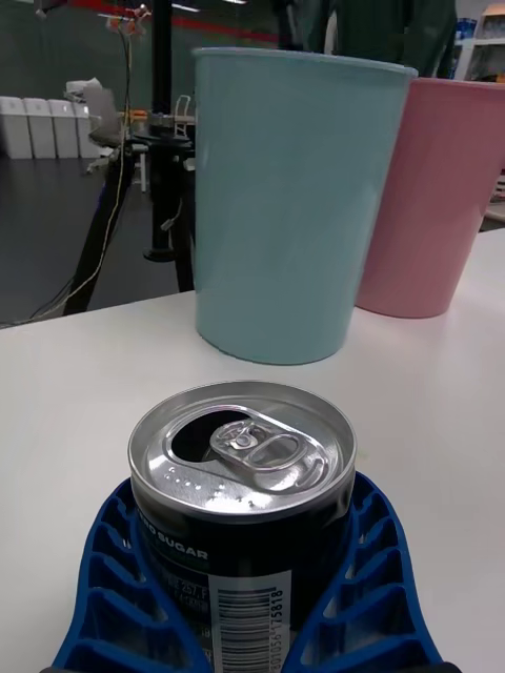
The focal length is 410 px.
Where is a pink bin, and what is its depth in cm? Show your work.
Position in the image: (443, 201)
Edges: (409, 317), (468, 83)
Size in the image = sqrt((468 - 409)**2 + (317 - 83)**2) = 241 px
Actual size ~ 22.0 cm
Distance = focal length * actual size / size in the image = 410 * 22.0 / 241 = 37.4 cm
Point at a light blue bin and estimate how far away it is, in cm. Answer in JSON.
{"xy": [285, 201], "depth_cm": 27.8}
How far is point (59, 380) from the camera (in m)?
0.312
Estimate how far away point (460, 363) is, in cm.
38.3
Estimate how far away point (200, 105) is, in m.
0.285
